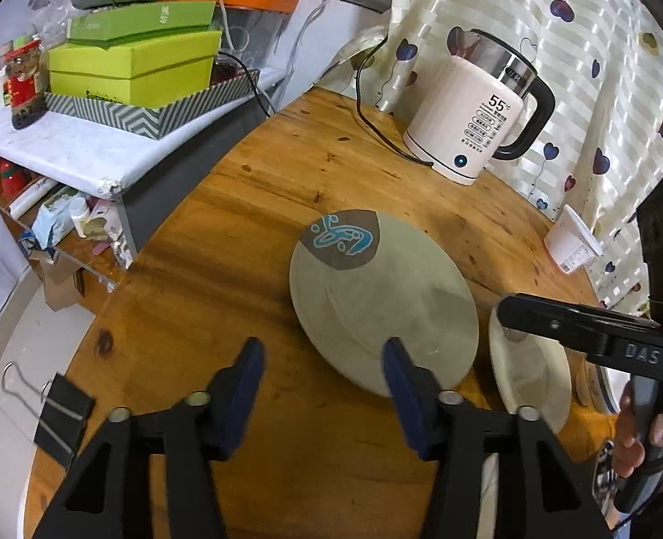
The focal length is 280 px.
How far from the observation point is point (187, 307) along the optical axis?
0.149 meters

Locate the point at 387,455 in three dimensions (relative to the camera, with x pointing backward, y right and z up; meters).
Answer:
(-0.135, 0.034, -0.109)

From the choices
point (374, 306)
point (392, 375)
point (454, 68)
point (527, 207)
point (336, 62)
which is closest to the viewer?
point (392, 375)

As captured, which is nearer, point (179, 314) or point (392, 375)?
point (392, 375)

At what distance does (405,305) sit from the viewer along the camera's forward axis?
7.72 inches

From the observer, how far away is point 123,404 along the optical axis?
10.3 centimetres

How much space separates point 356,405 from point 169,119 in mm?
308

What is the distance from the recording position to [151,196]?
0.272 meters

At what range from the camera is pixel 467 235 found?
0.304m

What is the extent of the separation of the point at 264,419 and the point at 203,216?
146 millimetres

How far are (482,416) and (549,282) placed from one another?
40.4cm

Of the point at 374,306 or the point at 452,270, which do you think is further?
the point at 452,270

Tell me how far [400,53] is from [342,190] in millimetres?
368

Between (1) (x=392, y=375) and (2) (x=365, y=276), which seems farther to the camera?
(2) (x=365, y=276)

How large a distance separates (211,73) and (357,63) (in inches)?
12.56

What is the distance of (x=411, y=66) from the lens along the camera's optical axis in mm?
407

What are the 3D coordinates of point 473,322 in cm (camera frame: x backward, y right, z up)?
(-19.6, 11.1, -4.1)

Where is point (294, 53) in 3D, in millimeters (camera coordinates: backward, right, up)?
(-467, -74, 465)

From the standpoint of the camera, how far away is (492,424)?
63 mm

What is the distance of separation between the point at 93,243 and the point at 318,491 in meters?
0.550

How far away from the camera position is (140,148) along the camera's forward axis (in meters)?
0.214

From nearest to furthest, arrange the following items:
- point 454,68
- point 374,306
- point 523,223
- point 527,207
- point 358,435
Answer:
point 358,435, point 374,306, point 454,68, point 523,223, point 527,207

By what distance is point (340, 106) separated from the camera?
0.426 metres
